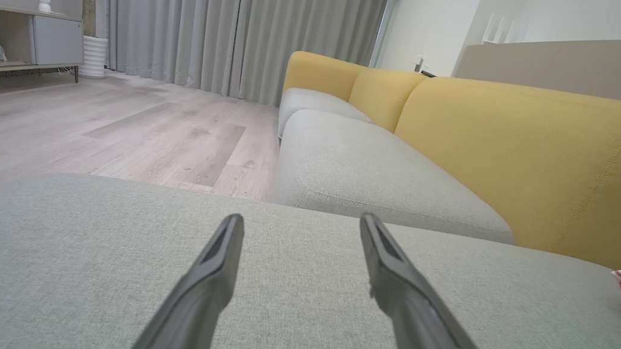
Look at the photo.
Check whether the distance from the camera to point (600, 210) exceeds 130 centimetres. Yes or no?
no
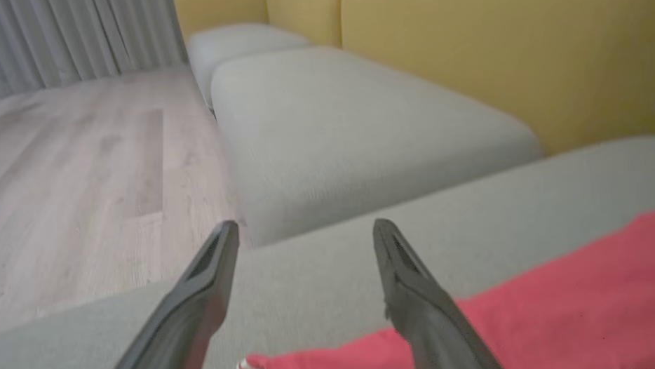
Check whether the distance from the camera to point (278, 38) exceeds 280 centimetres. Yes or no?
no
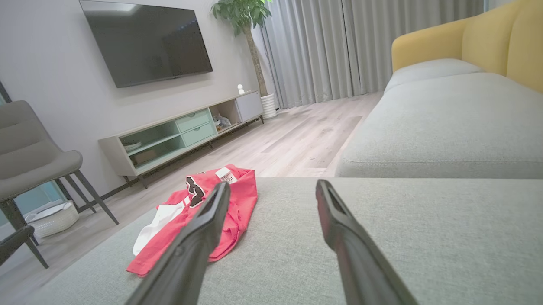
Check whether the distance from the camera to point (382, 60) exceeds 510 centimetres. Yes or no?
no
